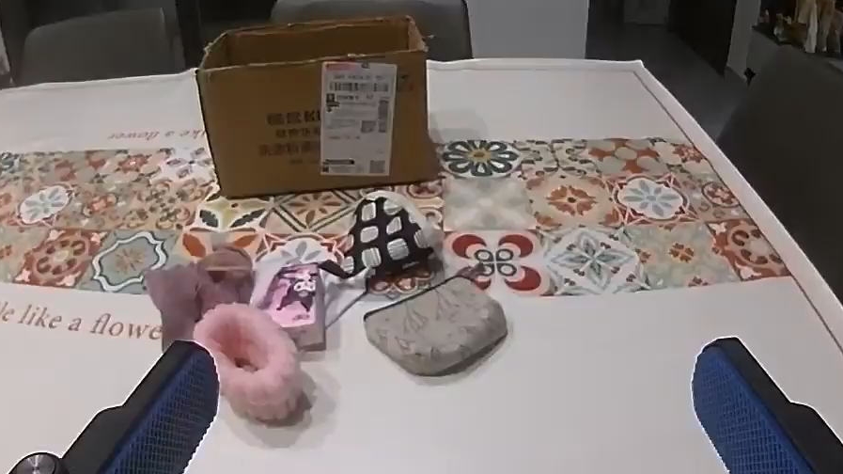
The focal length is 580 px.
more remote of the grey pouch and the patterned tile-print runner: The patterned tile-print runner
distance camera to the cardboard box at (x=270, y=118): 22 inches
the grey pouch aperture needed: 4 inches
